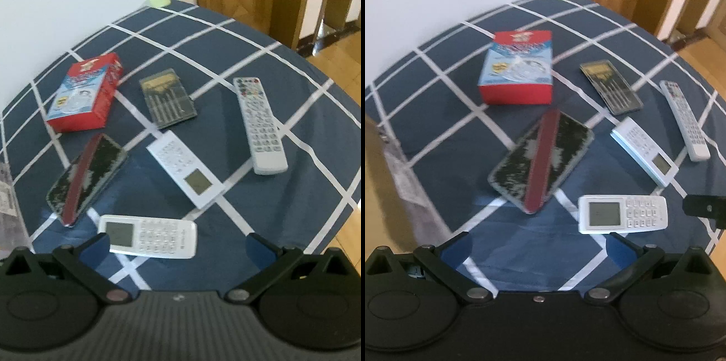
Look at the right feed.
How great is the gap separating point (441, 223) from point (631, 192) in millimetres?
274

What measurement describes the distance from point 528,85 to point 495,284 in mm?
278

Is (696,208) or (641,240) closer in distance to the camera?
(696,208)

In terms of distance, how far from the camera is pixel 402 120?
0.312 meters

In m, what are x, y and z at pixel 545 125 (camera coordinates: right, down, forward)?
(0.001, -0.078, 0.283)

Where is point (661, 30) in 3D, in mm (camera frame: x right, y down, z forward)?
(911, -1165, 1072)

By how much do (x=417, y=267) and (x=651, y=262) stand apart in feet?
0.349

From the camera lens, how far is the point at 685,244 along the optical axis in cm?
24.9

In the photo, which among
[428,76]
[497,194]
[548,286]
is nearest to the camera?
[548,286]

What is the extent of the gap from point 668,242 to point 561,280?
0.164 meters

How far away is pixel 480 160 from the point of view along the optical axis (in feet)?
0.942

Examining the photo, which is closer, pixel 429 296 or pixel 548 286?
pixel 429 296

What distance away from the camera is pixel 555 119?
0.286 metres

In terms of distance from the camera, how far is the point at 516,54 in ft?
0.956

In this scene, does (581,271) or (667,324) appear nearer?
(667,324)

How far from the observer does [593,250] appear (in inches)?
9.88

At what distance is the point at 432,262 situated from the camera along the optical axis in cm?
7.4

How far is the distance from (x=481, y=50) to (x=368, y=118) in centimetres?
27.9

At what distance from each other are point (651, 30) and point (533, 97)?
4.789ft

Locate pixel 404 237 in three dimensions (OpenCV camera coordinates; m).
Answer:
(-0.140, 0.057, 0.163)

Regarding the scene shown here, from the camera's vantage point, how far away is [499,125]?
306mm

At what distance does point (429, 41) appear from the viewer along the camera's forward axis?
39.4cm

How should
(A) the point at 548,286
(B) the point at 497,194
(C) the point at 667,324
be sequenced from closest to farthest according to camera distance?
1. (C) the point at 667,324
2. (A) the point at 548,286
3. (B) the point at 497,194
